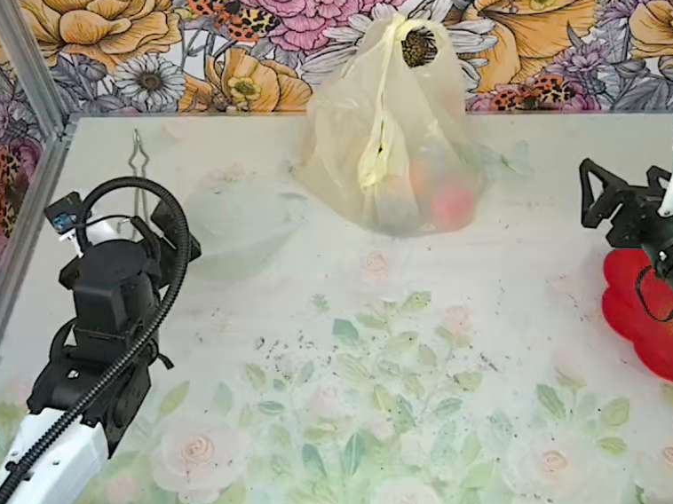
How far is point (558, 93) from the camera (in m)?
1.257
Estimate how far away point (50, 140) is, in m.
1.263
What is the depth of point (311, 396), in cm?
90.7
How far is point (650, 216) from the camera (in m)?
0.698
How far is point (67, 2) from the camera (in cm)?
109.2
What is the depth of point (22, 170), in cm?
117.4
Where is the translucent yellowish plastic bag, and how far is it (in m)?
(391, 143), 0.931 m
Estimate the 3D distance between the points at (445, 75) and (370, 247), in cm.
29.6
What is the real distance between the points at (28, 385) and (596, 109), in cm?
106.3
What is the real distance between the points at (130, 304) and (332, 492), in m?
0.393
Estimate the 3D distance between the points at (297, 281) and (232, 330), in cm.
12.1
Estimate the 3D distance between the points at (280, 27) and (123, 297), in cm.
64.9
